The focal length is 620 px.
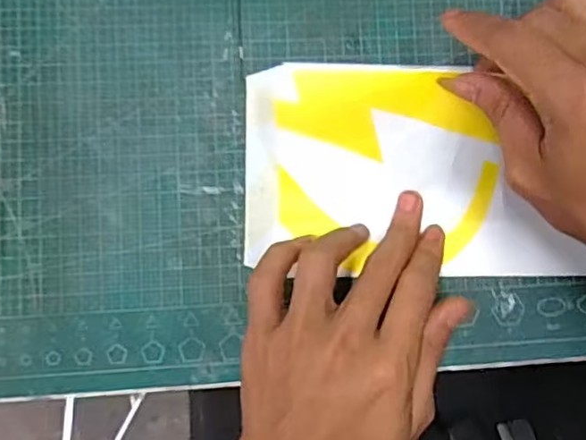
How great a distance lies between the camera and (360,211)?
0.339 metres

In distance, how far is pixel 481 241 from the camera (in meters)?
0.331

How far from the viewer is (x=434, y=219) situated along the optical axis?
13.12 inches

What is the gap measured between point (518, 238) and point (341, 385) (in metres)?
0.128

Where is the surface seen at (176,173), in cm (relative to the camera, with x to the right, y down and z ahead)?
(-6.1, -2.6, 34.8)

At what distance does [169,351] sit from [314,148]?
131 mm

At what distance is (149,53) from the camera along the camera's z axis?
351 mm

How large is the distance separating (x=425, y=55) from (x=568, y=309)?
16.2 cm

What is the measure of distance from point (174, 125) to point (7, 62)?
9.3cm

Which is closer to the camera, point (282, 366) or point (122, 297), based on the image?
point (282, 366)

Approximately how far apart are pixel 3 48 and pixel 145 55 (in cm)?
7.3

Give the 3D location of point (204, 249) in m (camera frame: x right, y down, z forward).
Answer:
(-0.046, 0.015, 0.346)

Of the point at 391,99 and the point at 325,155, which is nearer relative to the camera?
the point at 391,99

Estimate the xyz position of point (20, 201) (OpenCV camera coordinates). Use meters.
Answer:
(-0.140, -0.010, 0.354)

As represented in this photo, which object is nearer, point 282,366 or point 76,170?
point 282,366

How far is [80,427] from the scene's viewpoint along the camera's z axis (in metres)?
1.069

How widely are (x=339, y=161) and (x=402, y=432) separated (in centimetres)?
14.2

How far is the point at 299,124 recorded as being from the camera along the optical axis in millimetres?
309

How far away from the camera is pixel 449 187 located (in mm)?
328

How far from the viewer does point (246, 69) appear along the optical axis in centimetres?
34.6

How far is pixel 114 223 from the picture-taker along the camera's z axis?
35.0 centimetres
